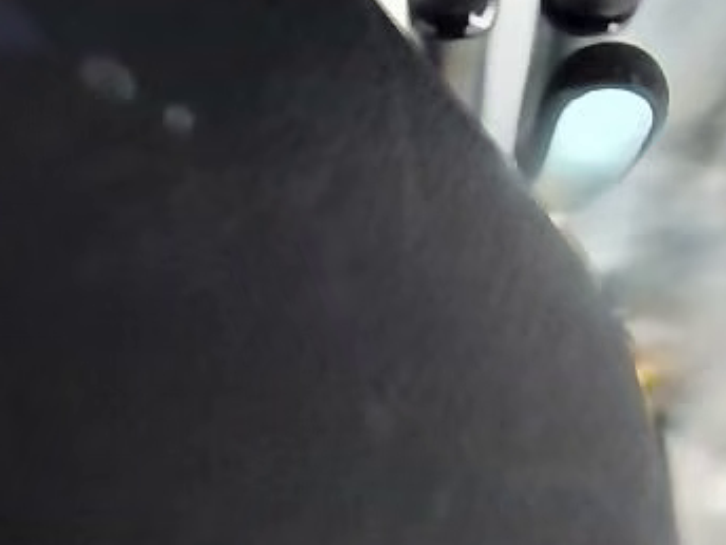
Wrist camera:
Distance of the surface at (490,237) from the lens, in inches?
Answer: 2.5
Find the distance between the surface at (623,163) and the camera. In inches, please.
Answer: 5.2
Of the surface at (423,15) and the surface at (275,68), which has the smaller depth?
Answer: surface at (275,68)
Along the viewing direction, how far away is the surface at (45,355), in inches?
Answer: 1.4
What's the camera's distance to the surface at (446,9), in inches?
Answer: 3.9
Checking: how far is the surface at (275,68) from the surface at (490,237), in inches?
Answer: 1.0
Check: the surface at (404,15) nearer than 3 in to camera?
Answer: No
